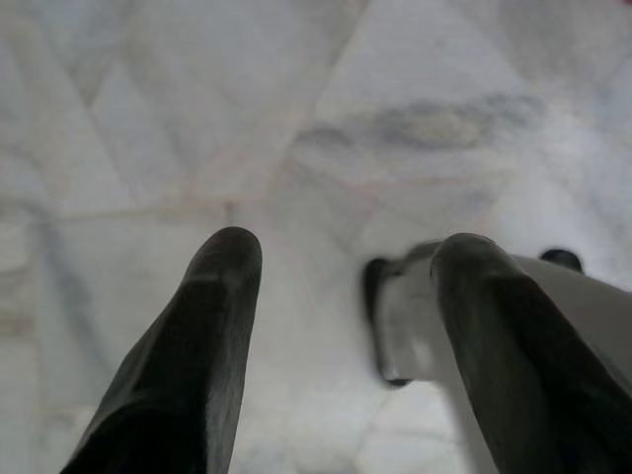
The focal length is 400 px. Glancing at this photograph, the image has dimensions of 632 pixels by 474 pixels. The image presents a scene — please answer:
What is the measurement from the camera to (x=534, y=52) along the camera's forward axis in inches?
24.40

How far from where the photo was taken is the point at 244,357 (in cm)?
8.1

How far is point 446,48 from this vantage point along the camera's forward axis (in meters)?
0.63

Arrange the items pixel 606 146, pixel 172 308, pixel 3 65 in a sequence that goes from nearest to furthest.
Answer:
pixel 172 308 < pixel 606 146 < pixel 3 65

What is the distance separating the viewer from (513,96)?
0.62 metres

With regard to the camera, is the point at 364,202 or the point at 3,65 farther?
the point at 3,65

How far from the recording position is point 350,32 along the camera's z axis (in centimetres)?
63.8

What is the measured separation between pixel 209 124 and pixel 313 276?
299mm

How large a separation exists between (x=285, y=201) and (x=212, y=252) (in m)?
0.56

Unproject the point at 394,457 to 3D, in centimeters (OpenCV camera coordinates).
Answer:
(11.9, 35.1, 63.0)

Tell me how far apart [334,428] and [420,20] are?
664 millimetres

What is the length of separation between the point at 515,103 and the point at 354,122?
254 mm

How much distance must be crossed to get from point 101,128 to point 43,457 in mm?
577

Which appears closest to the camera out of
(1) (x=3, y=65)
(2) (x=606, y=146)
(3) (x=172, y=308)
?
(3) (x=172, y=308)

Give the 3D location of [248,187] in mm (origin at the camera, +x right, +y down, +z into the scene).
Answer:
(-115, -80, 648)

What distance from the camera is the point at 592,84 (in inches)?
24.23

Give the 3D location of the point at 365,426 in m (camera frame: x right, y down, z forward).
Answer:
(0.073, 0.301, 0.632)

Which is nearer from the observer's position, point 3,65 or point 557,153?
point 557,153

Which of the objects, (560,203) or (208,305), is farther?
(560,203)

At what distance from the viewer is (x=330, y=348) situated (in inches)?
25.02

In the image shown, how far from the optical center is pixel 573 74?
24.29 inches

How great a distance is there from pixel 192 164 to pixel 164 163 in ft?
0.16

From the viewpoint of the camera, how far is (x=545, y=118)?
24.38 inches
